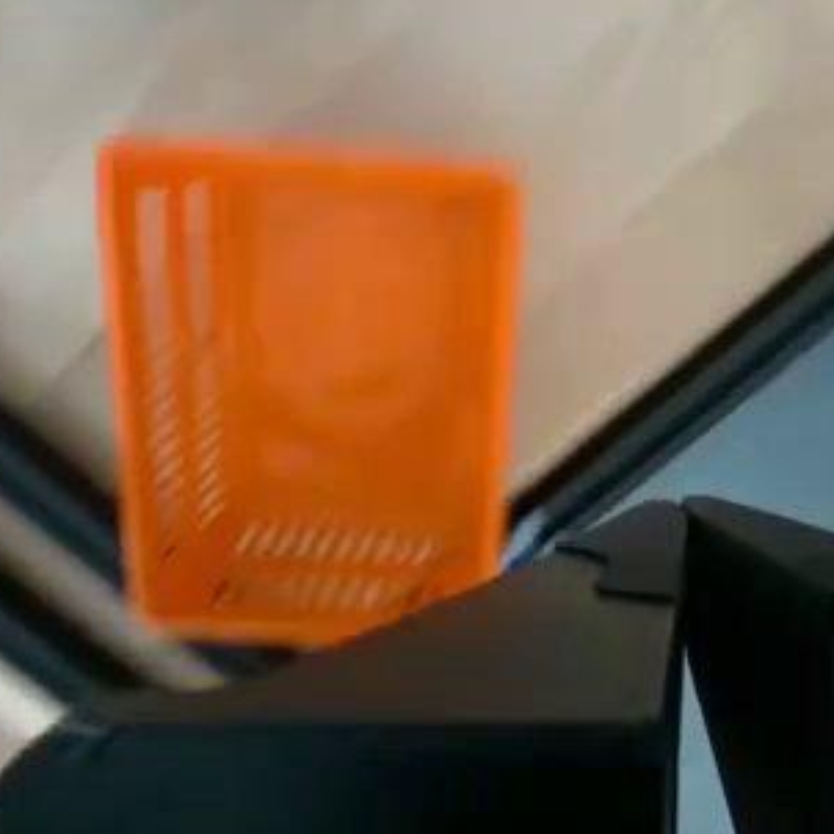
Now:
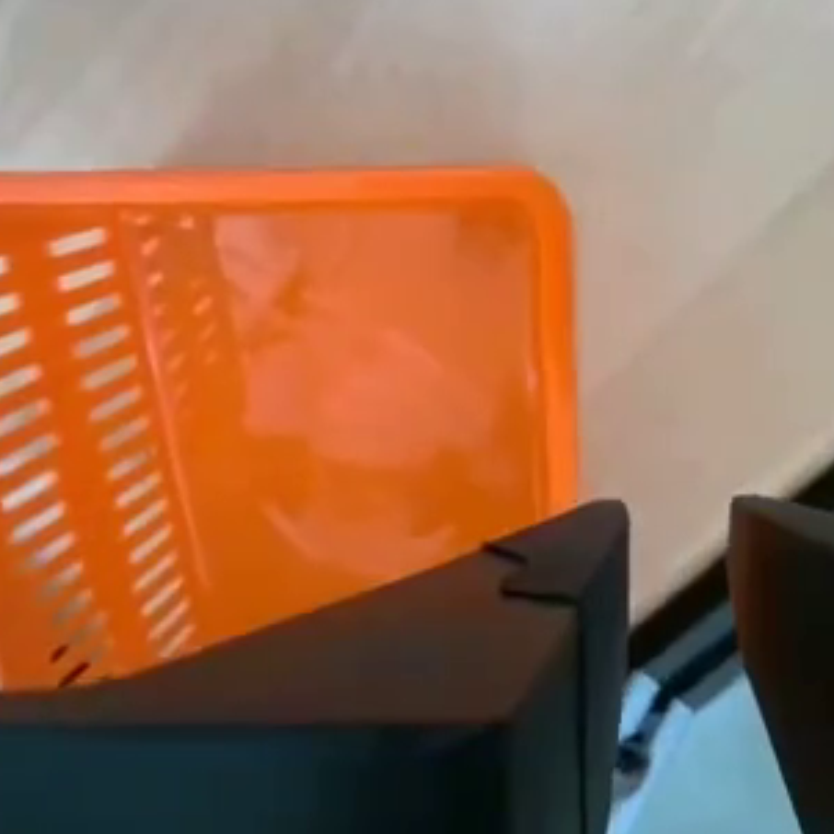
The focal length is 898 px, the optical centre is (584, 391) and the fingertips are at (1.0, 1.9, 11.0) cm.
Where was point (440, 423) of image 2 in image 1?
[406, 352]
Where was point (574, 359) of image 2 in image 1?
[512, 311]
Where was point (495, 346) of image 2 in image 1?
[456, 295]
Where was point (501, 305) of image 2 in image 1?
[465, 266]
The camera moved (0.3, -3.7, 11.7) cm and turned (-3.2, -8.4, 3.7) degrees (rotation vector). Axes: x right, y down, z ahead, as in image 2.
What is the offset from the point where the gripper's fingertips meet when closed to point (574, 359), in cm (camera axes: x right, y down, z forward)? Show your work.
Same point in image 1: (512, 311)
Lens distortion: small
Corrected for the turn = (512, 311) rotated by (3.2, 8.4, -3.7) degrees = (637, 261)
Parallax in y = 261 − 359 = -98 px
Pixels from centre = 261 − 391 = -130 px
Depth = (focal length × move down − pixels from centre × move ahead) ÷ parallax = (898 × (-3.7) − (-130) × 11.7) ÷ (-98) = (-3322.6 − (-1521)) ÷ (-98) = -1801.6 ÷ (-98) = 18.4 cm
Right of the camera = (x − centre x) × depth ÷ focal length = (574 − 584) × 18.4 ÷ 898 = -0.2 cm
Down from the camera = (y − centre y) × depth ÷ focal length = (359 − 391) × 18.4 ÷ 898 = -0.7 cm
From the fingertips = (right, down, depth) − fingertips = (-0.2, -0.7, 18.4) − (1.0, 1.9, 11.0) = (-1.2, -2.6, 7.4) cm
Would closing now pinch that exact spot? no
